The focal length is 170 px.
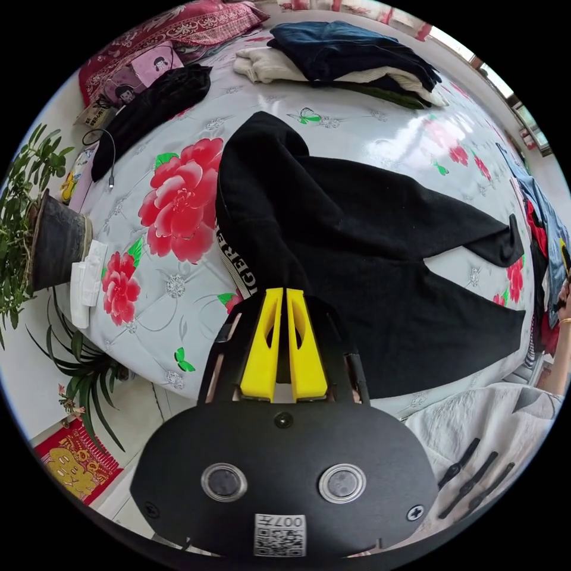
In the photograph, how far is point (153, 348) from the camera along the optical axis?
205mm

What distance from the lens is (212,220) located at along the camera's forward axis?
198 mm

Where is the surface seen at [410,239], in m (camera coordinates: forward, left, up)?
(0.186, -0.166, 0.069)

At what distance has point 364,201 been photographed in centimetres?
18.6

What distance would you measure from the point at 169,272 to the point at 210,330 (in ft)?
0.343

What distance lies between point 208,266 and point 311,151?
0.215 meters

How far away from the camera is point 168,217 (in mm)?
200

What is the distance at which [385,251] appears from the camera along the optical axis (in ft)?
0.608

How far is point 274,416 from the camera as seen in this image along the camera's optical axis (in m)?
0.047

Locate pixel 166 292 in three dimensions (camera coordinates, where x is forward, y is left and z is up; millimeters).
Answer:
(205, 176, -3)

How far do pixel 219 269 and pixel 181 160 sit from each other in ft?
0.690

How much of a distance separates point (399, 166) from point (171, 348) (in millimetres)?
451

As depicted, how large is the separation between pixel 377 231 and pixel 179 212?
27.5cm

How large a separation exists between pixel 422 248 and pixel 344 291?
0.134 metres

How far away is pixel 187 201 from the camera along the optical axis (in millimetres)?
198

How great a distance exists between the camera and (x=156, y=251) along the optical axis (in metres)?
0.204

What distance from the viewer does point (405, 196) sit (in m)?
0.178

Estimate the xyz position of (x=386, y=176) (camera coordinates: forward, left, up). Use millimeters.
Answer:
(174, -135, 155)
